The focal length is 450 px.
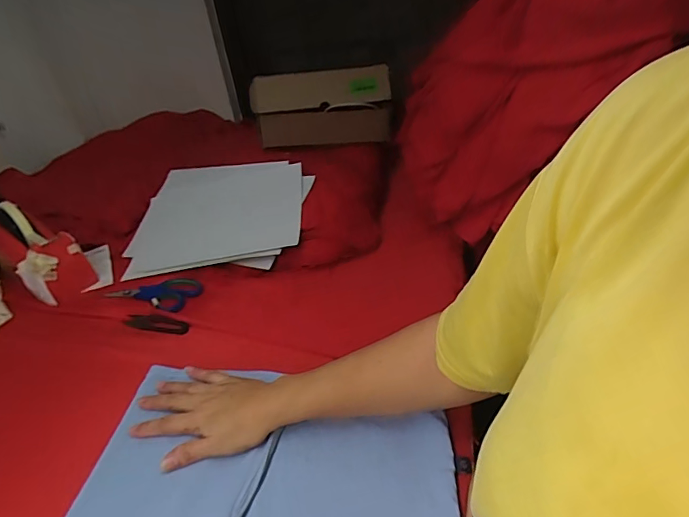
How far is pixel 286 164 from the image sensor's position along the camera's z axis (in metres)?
0.84

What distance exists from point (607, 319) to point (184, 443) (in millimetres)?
405

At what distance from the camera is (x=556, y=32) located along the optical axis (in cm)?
54.8

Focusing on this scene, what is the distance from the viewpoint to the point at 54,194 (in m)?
1.01

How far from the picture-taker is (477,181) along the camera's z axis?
25.30 inches

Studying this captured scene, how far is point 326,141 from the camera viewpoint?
940 millimetres

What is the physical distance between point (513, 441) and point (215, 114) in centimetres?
119.7

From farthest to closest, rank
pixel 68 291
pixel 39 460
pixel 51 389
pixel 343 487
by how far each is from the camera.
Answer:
pixel 68 291 > pixel 51 389 > pixel 39 460 > pixel 343 487

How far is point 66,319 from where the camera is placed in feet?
2.11

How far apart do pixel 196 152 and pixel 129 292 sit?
433 millimetres

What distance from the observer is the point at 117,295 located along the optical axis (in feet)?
2.25

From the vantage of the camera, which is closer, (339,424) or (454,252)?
(339,424)

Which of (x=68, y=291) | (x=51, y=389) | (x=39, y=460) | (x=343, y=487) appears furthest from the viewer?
(x=68, y=291)

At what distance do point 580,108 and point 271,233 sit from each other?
58.1 cm

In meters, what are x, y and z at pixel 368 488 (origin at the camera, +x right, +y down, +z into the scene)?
(0.022, 0.215, 0.424)

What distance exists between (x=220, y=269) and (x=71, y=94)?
0.74 metres

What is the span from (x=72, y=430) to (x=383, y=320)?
453mm

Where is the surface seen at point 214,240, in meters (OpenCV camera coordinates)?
(-0.258, -0.036, 0.898)

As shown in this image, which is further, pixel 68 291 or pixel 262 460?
pixel 68 291

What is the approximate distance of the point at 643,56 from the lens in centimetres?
51.4

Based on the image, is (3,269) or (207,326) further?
(3,269)

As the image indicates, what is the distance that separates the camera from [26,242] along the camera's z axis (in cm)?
70.1

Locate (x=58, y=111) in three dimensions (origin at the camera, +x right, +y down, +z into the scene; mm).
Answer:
(-741, -379, 1169)
